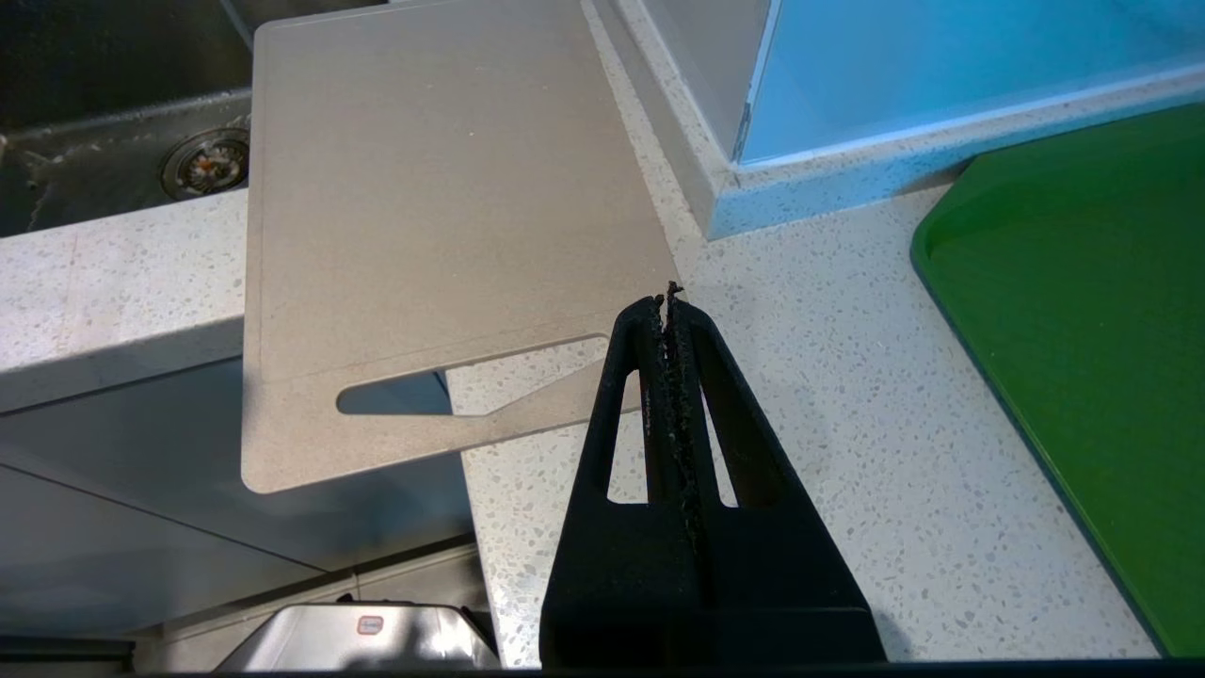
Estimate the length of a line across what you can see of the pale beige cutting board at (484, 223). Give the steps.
Real span ≈ 25.1 cm
Edge pixels: (248, 261), (649, 198)
Span in pixels = √((649 - 248)² + (261 - 198)²) = 406 px
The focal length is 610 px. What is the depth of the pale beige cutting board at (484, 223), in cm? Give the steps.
Depth = focal length · real span / span in pixels = 610 · 25.1 / 406 = 37.7 cm
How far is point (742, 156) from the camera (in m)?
0.336
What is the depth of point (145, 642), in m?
1.096
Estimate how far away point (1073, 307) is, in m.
0.354
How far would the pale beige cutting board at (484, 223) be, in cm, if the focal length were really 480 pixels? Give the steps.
Depth = focal length · real span / span in pixels = 480 · 25.1 / 406 = 29.7 cm
